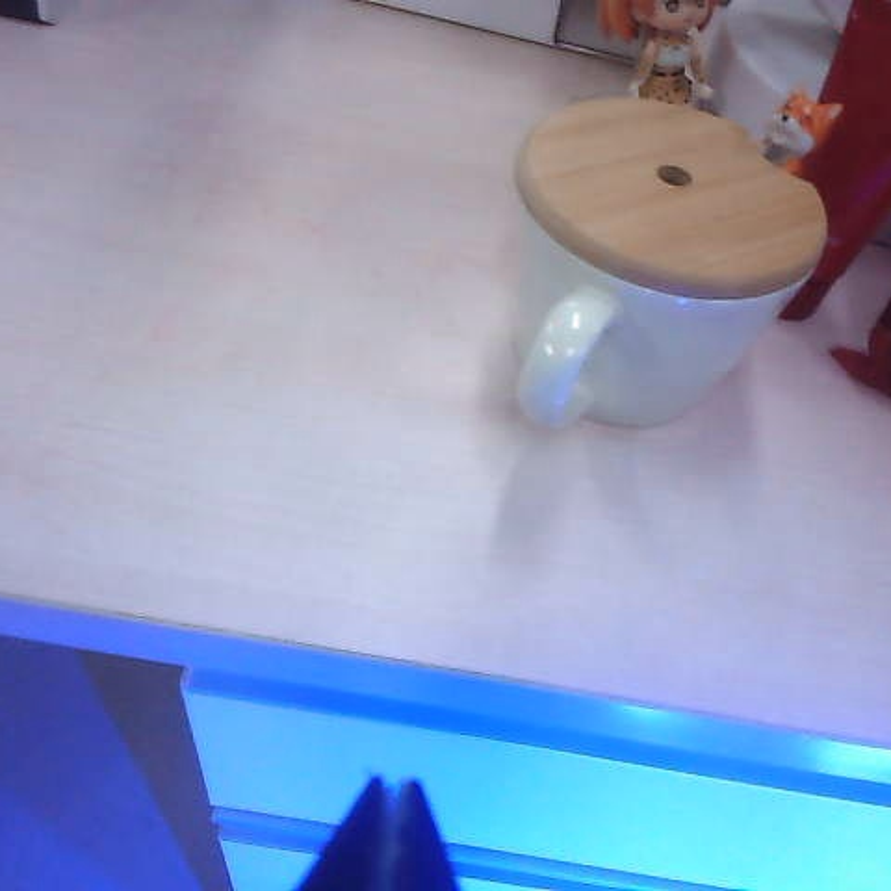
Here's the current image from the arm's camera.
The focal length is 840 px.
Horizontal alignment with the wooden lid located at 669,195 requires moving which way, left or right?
Right.
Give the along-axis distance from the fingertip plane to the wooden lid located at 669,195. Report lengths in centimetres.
21.1 cm.
